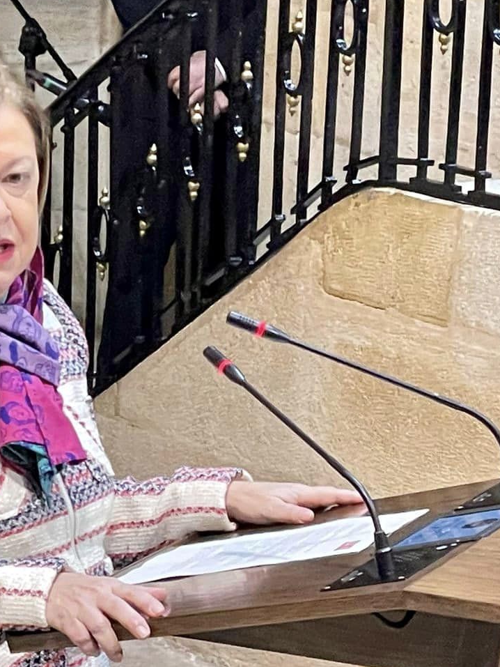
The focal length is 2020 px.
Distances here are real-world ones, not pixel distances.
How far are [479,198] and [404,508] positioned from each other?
6.21ft

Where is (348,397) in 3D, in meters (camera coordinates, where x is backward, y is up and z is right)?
(-4.27, -0.14, 0.21)

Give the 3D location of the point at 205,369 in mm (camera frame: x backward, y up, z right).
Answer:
(-4588, -80, -102)

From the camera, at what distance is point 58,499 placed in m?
2.16

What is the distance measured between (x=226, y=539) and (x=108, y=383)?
2.63m

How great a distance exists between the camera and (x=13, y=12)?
257 inches

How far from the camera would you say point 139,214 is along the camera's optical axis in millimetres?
4688

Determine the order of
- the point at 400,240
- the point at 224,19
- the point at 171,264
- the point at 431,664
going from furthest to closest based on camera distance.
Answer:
the point at 171,264 > the point at 224,19 > the point at 400,240 > the point at 431,664

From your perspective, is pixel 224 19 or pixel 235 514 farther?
pixel 224 19

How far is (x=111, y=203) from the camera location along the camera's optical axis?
478 cm

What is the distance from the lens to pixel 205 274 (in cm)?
471

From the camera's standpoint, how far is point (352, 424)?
4265mm

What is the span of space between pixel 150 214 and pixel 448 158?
0.87 meters

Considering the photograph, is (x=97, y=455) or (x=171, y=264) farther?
(x=171, y=264)

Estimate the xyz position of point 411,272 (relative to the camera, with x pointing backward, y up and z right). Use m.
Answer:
(-4.12, 0.12, 0.32)

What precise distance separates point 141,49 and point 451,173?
2.90 ft

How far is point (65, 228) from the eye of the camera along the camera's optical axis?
4899 mm

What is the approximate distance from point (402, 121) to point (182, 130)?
64 cm

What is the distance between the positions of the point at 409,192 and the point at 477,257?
26cm

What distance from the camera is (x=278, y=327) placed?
4.39 metres

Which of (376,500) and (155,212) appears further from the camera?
(155,212)

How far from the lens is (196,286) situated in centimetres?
461

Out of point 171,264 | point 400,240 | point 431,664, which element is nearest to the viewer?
point 431,664
